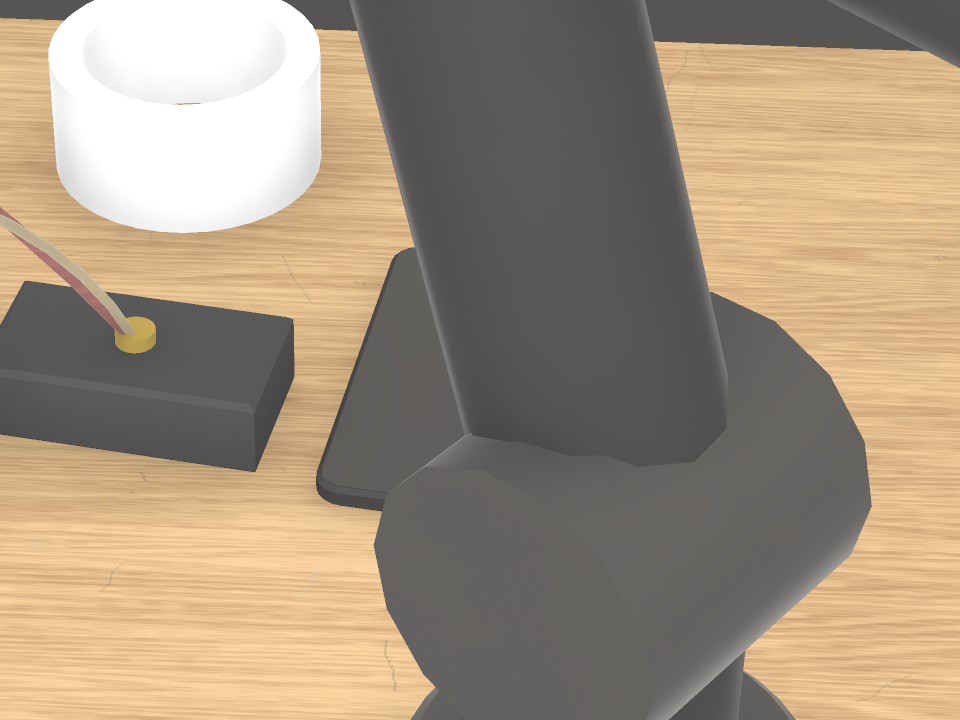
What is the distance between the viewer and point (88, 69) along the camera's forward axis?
44.67 inches

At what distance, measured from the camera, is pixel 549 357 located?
738 millimetres

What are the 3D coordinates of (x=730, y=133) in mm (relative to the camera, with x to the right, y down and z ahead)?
(97, -88, 1172)

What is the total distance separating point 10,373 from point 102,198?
13.3 cm

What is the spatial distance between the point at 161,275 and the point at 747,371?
36.0cm

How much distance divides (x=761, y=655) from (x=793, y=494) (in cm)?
17.3

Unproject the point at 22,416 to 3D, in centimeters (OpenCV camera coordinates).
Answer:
(-15.3, 1.9, 100.5)

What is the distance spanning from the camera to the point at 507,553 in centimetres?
75.4

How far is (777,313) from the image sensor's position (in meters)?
1.080

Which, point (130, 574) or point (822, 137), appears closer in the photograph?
point (130, 574)

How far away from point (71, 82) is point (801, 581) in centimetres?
41.9

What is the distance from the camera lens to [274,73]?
3.779 ft

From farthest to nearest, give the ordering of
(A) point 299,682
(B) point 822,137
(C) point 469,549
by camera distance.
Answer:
(B) point 822,137
(A) point 299,682
(C) point 469,549

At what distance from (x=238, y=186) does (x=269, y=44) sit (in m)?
0.071

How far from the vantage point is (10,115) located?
1.170 metres

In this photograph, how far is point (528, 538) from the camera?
0.745m

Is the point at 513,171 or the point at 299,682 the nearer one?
the point at 513,171

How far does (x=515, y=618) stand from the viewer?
76.4 centimetres

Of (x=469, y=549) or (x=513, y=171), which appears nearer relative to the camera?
(x=513, y=171)

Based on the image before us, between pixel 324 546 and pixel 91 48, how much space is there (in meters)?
0.258

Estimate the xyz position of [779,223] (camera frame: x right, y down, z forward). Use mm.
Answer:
(112, -51, 1124)

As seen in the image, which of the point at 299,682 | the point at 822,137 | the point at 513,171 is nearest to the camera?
the point at 513,171

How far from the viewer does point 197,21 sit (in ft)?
3.798
